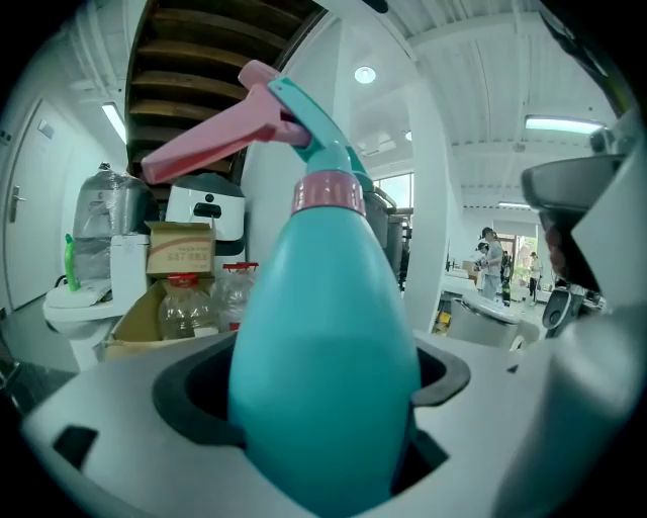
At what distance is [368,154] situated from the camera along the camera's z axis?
5538 millimetres

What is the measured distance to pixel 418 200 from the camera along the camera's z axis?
38.47 inches

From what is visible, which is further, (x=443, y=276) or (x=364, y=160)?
(x=364, y=160)

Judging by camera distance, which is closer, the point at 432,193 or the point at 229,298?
the point at 229,298

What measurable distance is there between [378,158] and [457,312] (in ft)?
23.418

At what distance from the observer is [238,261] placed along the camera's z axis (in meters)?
0.947

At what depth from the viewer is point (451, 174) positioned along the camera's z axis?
7.331ft

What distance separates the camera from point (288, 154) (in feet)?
2.242

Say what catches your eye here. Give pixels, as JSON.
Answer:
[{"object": "teal spray bottle", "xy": [321, 314]}]

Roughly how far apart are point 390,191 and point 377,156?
1.907 metres

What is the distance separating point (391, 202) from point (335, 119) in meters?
0.597

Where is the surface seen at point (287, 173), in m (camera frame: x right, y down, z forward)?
(-0.176, -0.415, 0.676)

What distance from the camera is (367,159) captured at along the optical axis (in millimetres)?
5851

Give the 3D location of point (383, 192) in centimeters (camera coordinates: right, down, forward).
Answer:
(32.5, -35.8, 76.1)

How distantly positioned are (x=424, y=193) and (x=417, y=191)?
58 millimetres

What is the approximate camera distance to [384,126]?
3964mm

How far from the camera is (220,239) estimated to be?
82.3 cm

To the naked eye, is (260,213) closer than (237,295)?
No
